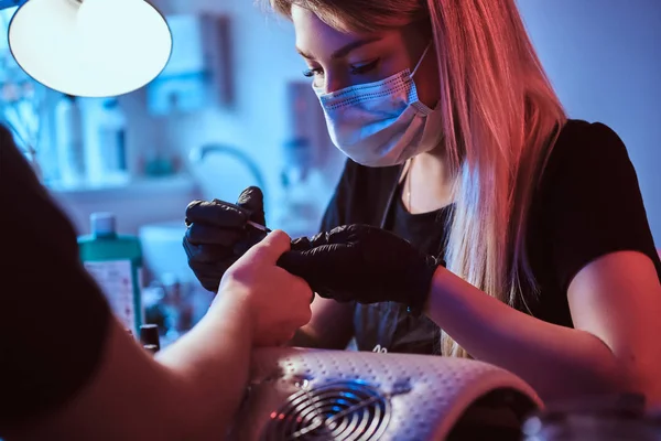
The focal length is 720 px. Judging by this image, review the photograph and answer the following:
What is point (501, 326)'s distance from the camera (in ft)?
2.98

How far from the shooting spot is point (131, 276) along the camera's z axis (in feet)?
4.37

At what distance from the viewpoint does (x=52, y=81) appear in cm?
107

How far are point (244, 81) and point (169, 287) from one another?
1330mm

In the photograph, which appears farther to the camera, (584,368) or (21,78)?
(21,78)

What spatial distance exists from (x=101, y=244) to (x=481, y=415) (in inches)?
37.9

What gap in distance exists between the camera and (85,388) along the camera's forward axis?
469 mm

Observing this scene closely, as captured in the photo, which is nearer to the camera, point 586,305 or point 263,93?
point 586,305

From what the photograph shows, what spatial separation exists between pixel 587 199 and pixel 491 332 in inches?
10.2

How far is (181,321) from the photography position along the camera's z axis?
2.08 metres

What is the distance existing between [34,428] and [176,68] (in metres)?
2.85

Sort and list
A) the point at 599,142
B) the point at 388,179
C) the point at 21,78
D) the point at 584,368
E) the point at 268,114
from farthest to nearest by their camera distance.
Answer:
1. the point at 268,114
2. the point at 21,78
3. the point at 388,179
4. the point at 599,142
5. the point at 584,368

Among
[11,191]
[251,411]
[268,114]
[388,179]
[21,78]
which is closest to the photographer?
[11,191]

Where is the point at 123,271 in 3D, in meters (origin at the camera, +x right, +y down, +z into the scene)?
(-0.38, 0.10, 1.33)

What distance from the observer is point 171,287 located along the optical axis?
2.10 m

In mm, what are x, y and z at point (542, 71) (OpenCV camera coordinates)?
(348, -245, 1176)

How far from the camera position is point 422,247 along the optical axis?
1259mm

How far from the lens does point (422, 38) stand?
1.14 m

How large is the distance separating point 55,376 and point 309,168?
2435 mm

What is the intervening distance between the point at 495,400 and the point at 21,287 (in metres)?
0.38

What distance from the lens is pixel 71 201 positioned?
2854 millimetres

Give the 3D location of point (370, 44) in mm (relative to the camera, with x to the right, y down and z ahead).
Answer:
(61, -268, 1093)

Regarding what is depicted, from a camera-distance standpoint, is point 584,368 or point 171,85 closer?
point 584,368
